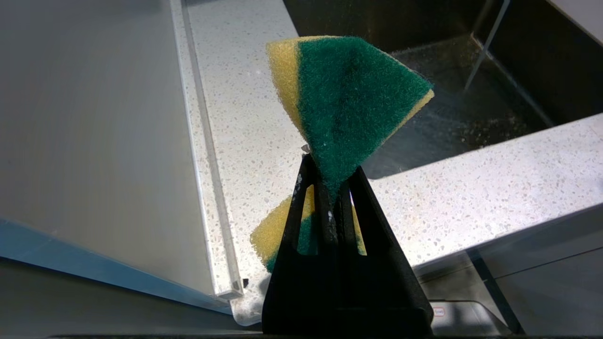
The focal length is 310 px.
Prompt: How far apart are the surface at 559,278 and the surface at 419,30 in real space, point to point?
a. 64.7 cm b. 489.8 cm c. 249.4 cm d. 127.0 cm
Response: a

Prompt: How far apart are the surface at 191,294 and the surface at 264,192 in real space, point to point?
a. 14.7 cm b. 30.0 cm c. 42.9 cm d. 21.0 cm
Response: a

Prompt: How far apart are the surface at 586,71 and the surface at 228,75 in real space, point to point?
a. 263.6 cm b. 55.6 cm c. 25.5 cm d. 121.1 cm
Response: b

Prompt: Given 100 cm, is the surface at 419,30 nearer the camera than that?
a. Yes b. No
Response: a

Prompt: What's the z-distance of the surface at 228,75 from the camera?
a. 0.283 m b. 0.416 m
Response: b

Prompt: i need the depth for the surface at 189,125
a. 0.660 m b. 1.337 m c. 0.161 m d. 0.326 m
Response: d

